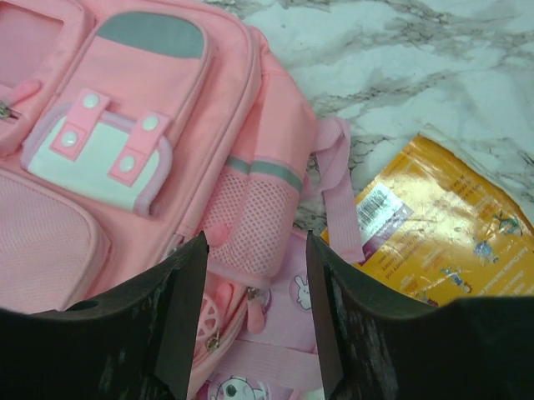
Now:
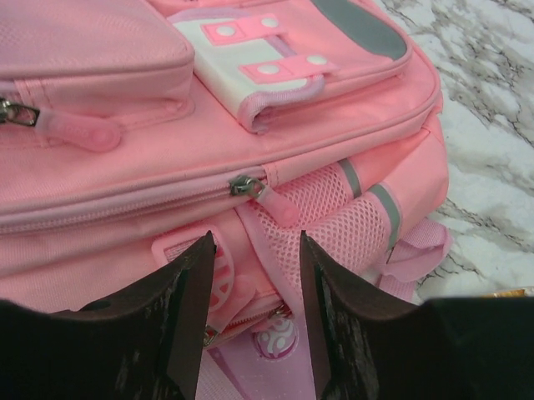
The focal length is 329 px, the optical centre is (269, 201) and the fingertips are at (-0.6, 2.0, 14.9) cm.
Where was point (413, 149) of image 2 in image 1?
[263, 102]
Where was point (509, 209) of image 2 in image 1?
[383, 68]
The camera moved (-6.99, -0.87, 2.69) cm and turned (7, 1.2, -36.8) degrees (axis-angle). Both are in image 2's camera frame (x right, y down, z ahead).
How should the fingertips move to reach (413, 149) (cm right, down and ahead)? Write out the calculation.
In image 1: (263, 102)
Lens distortion: small
With the camera's turn undone = (263, 102) rotated by (-7, -1.2, 36.8) degrees = (303, 155)
Shift in x = 303 − 413 = -110 px
Pixels from centre = 303 − 269 = 34 px
Depth = (focal length × move right − pixels from centre × move ahead) ÷ shift = (329 × (-6.99) − 34 × 2.69) ÷ (-110) = (-2299.71 − 91.46) ÷ (-110) = -2391.17 ÷ (-110) = 21.7 cm
Right of the camera = (x − centre x) × depth ÷ focal length = (413 − 269) × 21.7 ÷ 329 = 9.5 cm
Down from the camera = (y − centre y) × depth ÷ focal length = (149 − 201) × 21.7 ÷ 329 = -3.4 cm
Offset = (right, down, depth) − fingertips = (9.5, -3.4, 21.7) − (-0.6, 2.0, 14.9) = (10.1, -5.4, 6.8) cm
Would the fingertips close on that exact spot? no
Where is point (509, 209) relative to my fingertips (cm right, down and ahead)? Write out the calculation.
In image 1: (383, 68)
Lens distortion: small
With the camera's turn undone = (383, 68) rotated by (-7, -1.2, 36.8) degrees = (416, 199)
Shift in x = 416 − 509 = -93 px
Pixels from centre = 416 − 269 = 147 px
Depth = (focal length × move right − pixels from centre × move ahead) ÷ shift = (329 × (-6.99) − 147 × 2.69) ÷ (-93) = (-2299.71 − 395.43) ÷ (-93) = -2695.14 ÷ (-93) = 29.0 cm
Right of the camera ≈ 21.5 cm
Down from the camera ≈ 0.7 cm
Offset = (right, down, depth) − fingertips = (21.5, 0.7, 29.0) − (-0.6, 2.0, 14.9) = (22.1, -1.3, 14.1) cm
Would the fingertips close on that exact spot? no
